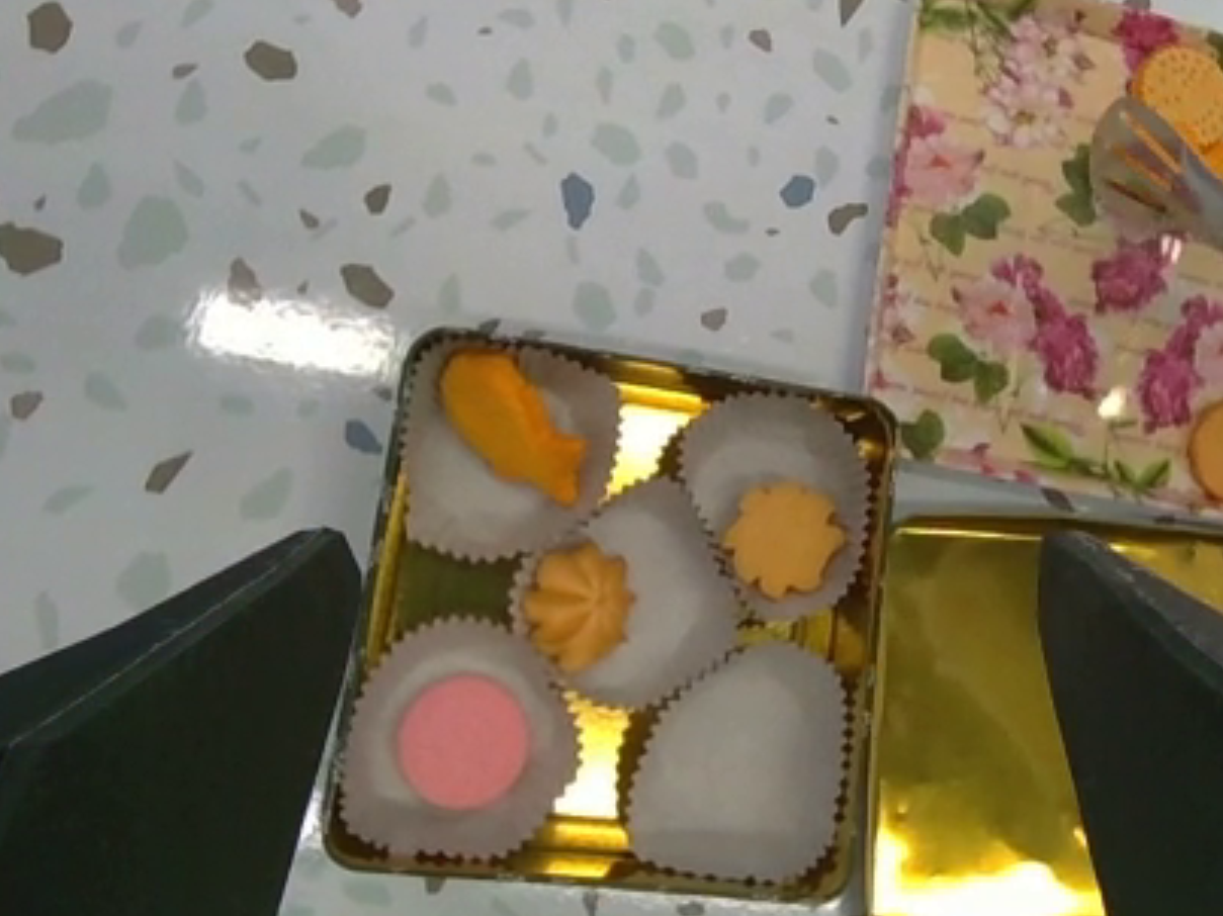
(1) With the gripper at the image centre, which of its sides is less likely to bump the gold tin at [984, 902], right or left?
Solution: left
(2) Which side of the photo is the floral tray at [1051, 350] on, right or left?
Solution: right
